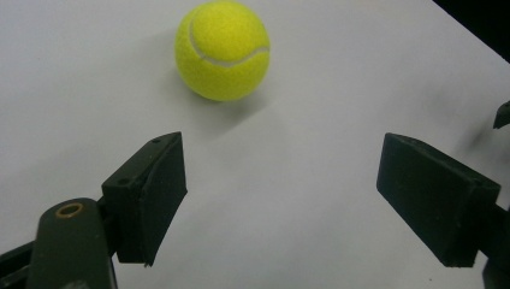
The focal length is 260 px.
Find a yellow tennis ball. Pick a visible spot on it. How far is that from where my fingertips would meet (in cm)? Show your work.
Where the fingertips would meet: at (278, 149), depth ≈ 11.2 cm
Yellow tennis ball: at (221, 39), depth ≈ 15.2 cm
Ahead = object depth − fingertip depth = 15.2 − 11.2 = 4.0 cm
Right of the fingertips ≈ -2.9 cm
Down from the fingertips ≈ -6.3 cm
Distance = √(ahead² + right² + down²) = √(4.0² + (-2.9)² + (-6.3)²) = 8.0 cm
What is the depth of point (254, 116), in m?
0.211
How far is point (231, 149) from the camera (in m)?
0.193
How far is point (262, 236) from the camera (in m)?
0.173
